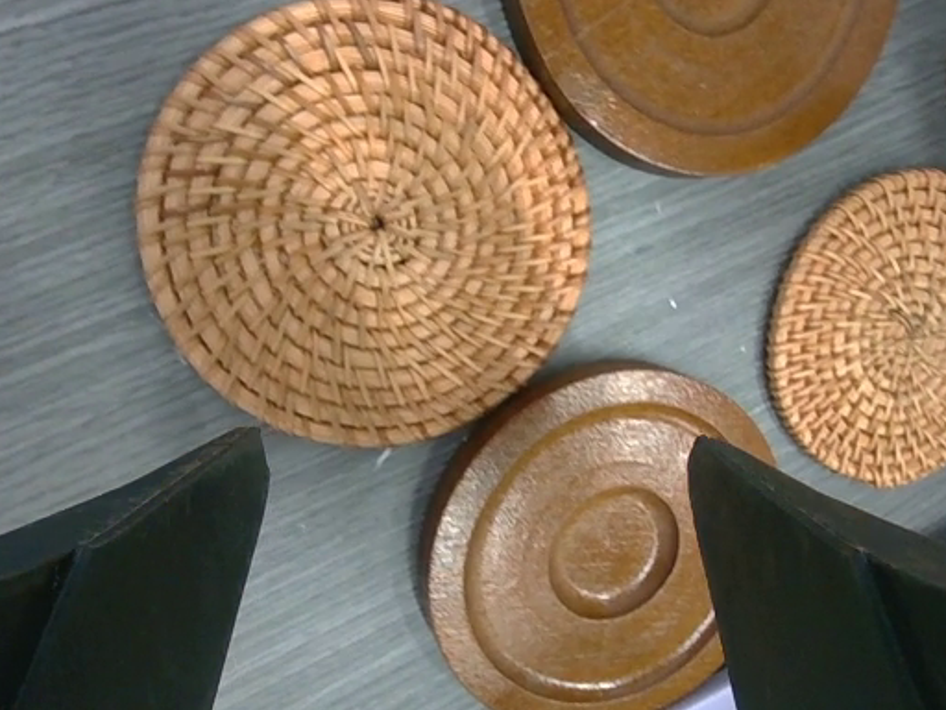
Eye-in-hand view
how far the dark wooden rimmed coaster at (570, 607) from gripper fingers
Options: 154 mm | 79 mm
79 mm
Tell me the sideways offset of the woven coaster at (902, 315) relative to the end effector.
Options: right: 129 mm | left: 129 mm
right: 129 mm
would 40 mm of forward travel leave the gripper short of the woven coaster at (902, 315)
Options: Yes | No
Yes
